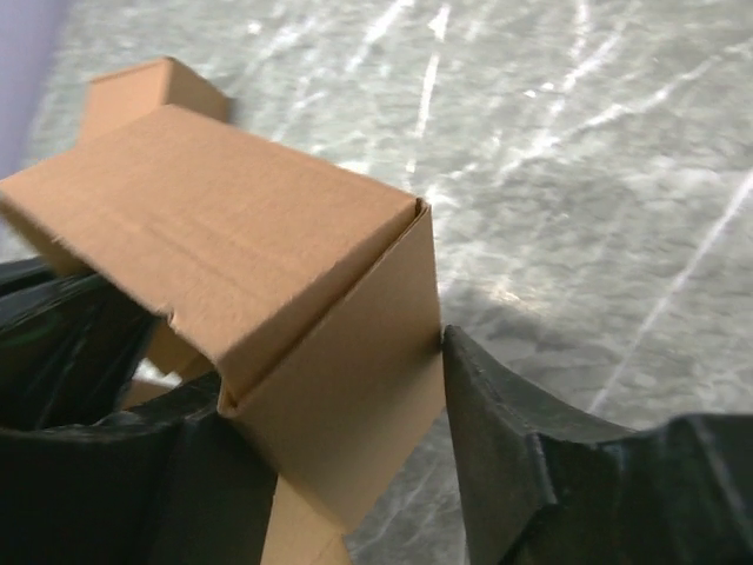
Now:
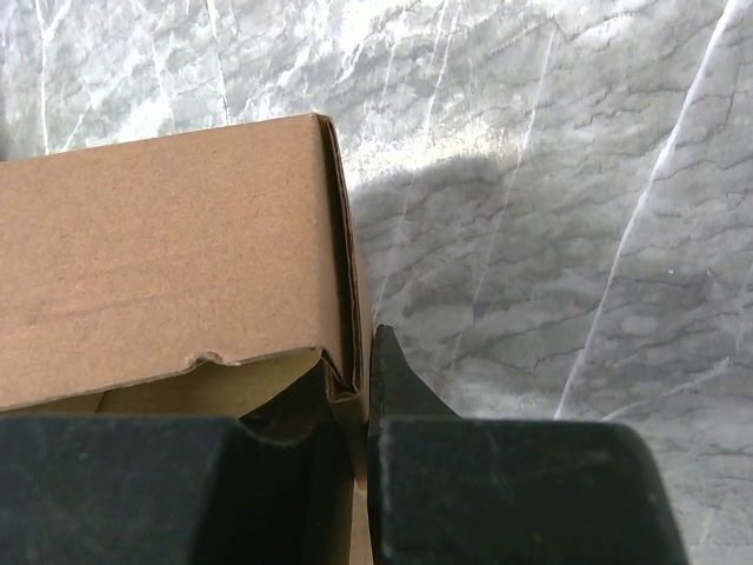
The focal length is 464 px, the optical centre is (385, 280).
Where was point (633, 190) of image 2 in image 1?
[658, 295]
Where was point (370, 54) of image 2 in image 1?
[516, 177]
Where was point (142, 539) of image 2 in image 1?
on the gripper
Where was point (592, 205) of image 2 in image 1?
[631, 298]
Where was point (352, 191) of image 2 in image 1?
[477, 251]
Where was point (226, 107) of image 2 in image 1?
[409, 179]
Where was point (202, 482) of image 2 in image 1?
on the gripper
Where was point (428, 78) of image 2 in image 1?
[548, 200]
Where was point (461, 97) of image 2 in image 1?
[566, 216]
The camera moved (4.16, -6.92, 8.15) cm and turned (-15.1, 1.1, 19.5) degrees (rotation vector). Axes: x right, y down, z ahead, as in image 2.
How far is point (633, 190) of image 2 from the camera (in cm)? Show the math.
Same point in image 1: (658, 295)
Lens distortion: small
Corrected for the turn = (658, 295) rotated by (15.1, -1.1, -19.5) degrees = (628, 78)
Shift in y = 78 − 190 = -112 px
Pixels from centre = 78 − 280 = -202 px
Depth = (focal length × move down − pixels from centre × move ahead) / shift = (464 × (-6.92) − (-202) × 8.15) / (-112) = (-3210.88 − (-1646.3)) / (-112) = -1564.58 / (-112) = 14.0 cm
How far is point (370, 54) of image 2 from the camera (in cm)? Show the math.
Same point in image 1: (516, 177)
Lens distortion: small
Corrected for the turn = (516, 177) rotated by (15.1, -1.1, -19.5) degrees = (452, -2)
Shift in x = 452 − 370 = 82 px
Pixels from centre = 452 − 385 = 67 px
Depth = (focal length × move right − pixels from centre × move ahead) / shift = (464 × 4.16 − 67 × 8.15) / 82 = (1930.24 − 546.05) / 82 = 1384.19 / 82 = 16.9 cm
